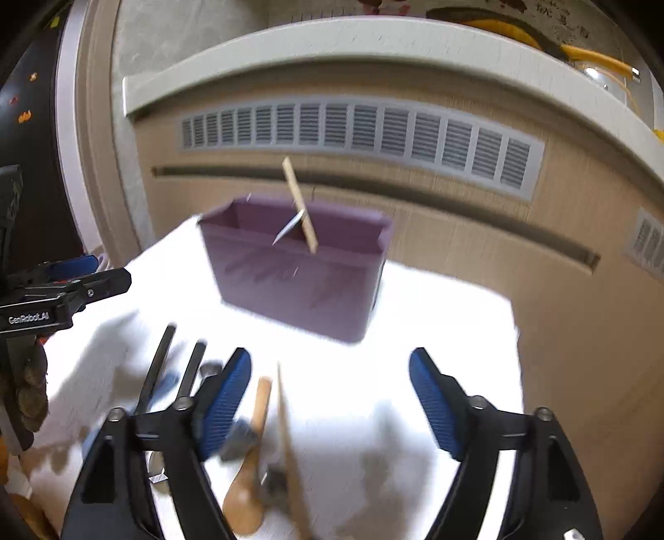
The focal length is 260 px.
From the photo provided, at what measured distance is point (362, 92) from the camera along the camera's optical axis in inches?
9.58

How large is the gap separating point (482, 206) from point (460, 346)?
0.17 meters

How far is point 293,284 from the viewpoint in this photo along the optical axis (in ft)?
0.73

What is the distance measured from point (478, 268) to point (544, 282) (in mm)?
110

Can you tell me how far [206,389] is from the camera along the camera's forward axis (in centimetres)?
7.9

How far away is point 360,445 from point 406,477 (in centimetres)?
4.7

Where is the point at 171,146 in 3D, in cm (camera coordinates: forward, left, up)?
(40.0, 32.9, 27.9)

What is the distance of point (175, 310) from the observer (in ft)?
0.90

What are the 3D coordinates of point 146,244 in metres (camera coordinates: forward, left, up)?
(0.574, 0.512, 0.102)

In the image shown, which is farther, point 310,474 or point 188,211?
point 188,211

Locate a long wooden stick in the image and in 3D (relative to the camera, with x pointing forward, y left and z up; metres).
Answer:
(291, 453), at (0.164, 0.030, -0.133)

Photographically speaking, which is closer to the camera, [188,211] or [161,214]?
[188,211]

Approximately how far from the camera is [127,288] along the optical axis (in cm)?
14.6

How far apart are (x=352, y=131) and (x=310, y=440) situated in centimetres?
33.2

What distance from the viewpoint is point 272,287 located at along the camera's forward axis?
0.777 feet

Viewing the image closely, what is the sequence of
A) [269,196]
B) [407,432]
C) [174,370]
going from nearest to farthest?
[407,432] < [174,370] < [269,196]

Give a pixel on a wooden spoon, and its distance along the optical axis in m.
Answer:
(249, 482), 0.135 m

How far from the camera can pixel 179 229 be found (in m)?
0.44

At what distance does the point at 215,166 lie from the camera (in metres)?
0.40
